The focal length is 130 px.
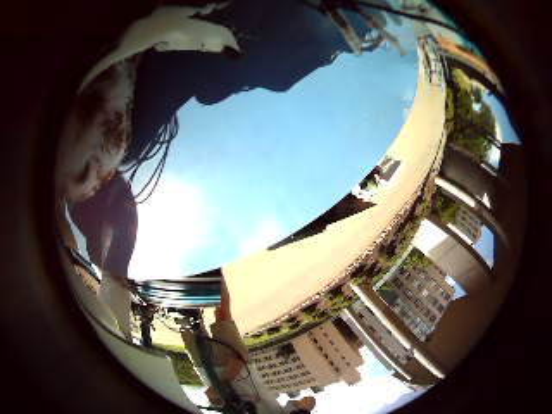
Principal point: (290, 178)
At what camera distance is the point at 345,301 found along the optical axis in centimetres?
441.2

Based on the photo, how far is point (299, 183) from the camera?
0.432 ft

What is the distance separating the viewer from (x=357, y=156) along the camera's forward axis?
15.4 cm

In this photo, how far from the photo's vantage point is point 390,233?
12.527 ft

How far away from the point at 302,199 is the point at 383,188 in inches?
102.77

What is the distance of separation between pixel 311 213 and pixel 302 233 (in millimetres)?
500

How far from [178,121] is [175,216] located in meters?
0.077

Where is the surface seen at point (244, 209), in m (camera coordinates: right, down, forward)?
(-0.042, 0.018, 0.117)

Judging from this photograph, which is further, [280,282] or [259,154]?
[280,282]

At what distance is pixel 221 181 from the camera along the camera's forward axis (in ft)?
0.316

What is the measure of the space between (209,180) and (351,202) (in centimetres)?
50.0

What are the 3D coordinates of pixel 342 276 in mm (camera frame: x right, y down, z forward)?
(1663, 2692, 3424)

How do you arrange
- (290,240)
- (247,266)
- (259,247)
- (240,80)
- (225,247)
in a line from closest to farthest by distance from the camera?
(240,80)
(225,247)
(259,247)
(290,240)
(247,266)

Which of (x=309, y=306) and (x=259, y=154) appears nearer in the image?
(x=259, y=154)

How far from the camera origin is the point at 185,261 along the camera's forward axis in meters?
0.111

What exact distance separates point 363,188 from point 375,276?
575.2cm

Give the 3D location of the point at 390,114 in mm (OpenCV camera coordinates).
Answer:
(157, -117, 149)

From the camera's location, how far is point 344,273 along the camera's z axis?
3.424 meters

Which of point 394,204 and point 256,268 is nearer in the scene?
point 256,268

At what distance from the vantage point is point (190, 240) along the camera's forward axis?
104 millimetres

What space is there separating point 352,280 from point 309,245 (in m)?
3.840

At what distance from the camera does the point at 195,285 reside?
18.4 cm

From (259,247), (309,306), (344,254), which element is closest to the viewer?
(259,247)
